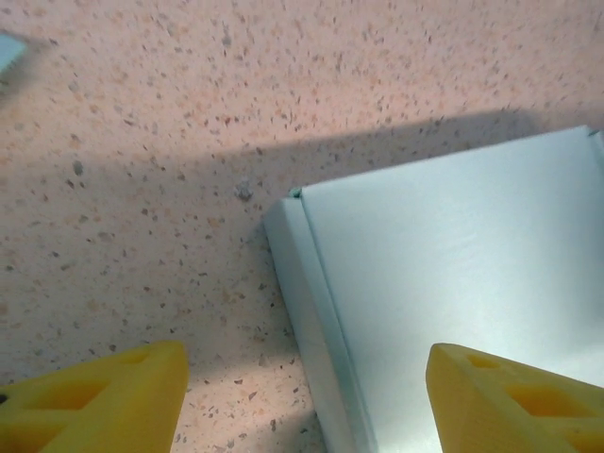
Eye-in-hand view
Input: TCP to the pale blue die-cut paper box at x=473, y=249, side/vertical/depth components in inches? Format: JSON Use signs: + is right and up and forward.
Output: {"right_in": 2.4, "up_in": 0.2, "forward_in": 2.0}
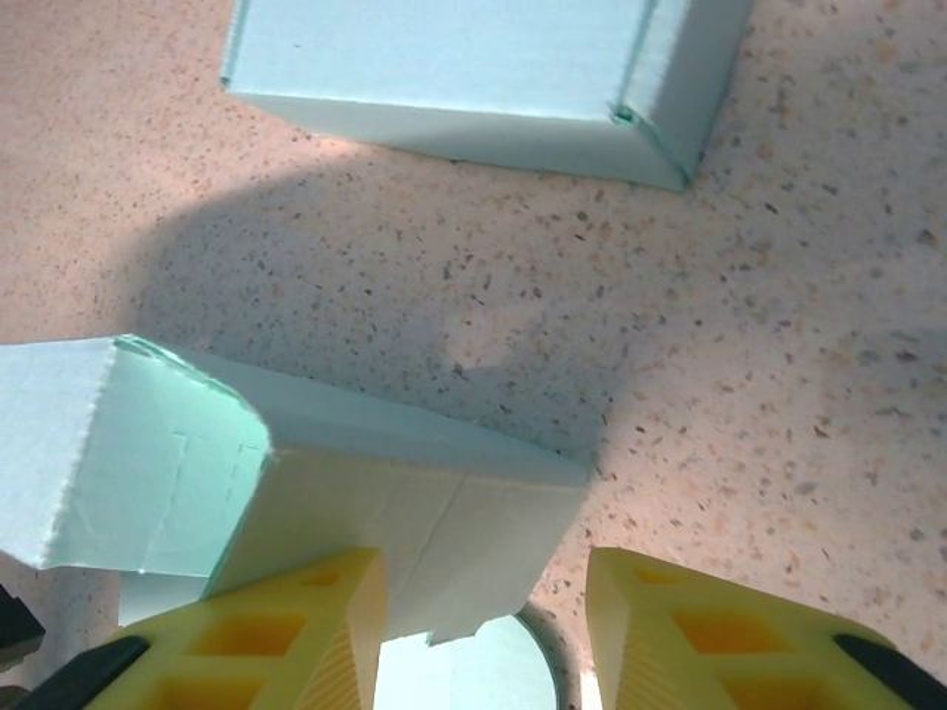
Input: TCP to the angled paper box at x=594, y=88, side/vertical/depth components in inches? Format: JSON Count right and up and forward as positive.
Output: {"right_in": 0.9, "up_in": 2.8, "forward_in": 2.3}
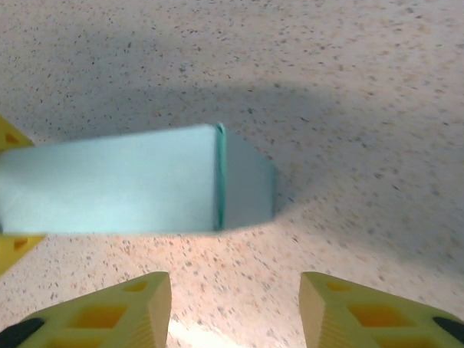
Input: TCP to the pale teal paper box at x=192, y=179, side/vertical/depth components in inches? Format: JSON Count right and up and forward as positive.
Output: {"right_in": -0.6, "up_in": 0.9, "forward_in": 1.2}
